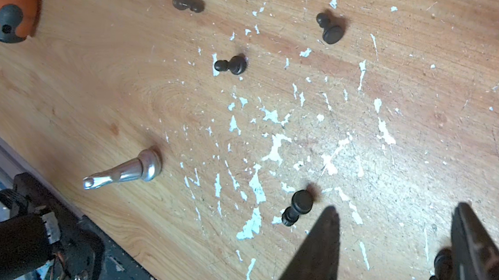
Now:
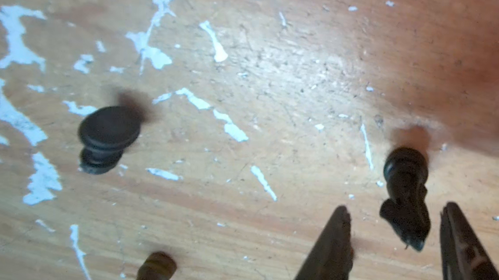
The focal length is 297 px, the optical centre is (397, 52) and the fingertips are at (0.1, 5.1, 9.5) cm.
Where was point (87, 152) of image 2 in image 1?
[289, 211]
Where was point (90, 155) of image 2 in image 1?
[289, 214]
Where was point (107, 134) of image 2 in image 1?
[302, 203]
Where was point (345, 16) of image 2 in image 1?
[422, 165]
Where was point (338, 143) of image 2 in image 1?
[410, 237]
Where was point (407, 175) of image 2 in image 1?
[447, 265]
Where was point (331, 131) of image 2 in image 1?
[407, 229]
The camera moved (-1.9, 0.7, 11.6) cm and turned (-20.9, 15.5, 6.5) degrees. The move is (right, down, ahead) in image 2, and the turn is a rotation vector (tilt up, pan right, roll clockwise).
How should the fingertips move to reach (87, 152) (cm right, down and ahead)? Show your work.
In image 1: (289, 211)
Lens distortion: small
Corrected for the turn = (289, 211) rotated by (20.9, -15.5, -6.5) degrees = (221, 116)
Parallax in x = 221 - 87 = 134 px
Pixels from centre = 221 - 397 = -176 px
Depth = (focal length × move right - pixels from centre × move ahead) / parallax = (297 × (-1.9) - (-176) × 11.6) / 134 = (-564.3 - (-2041.6)) / 134 = 1477.3 / 134 = 11.0 cm
Right of the camera ≈ -11.5 cm
Down from the camera ≈ 3.5 cm
From the fingertips = (right, down, depth) - fingertips = (-11.5, 3.5, 11.0) - (0.1, 5.1, 9.5) = (-11.6, -1.6, 1.5) cm
Would the fingertips close on that exact spot? no
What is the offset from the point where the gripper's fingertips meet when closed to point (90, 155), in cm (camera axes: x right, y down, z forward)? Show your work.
In image 1: (289, 214)
Lens distortion: small
Corrected for the turn = (289, 214) rotated by (20.9, -15.5, -6.5) degrees = (222, 119)
Parallax in x = 222 - 90 = 132 px
Pixels from centre = 222 - 397 = -175 px
Depth = (focal length × move right - pixels from centre × move ahead) / parallax = (297 × (-1.9) - (-175) × 11.6) / 132 = (-564.3 - (-2030)) / 132 = 1465.7 / 132 = 11.1 cm
Right of the camera ≈ -11.5 cm
Down from the camera ≈ 3.6 cm
From the fingertips = (right, down, depth) - fingertips = (-11.5, 3.6, 11.1) - (0.1, 5.1, 9.5) = (-11.6, -1.5, 1.6) cm
Would the fingertips close on that exact spot? no
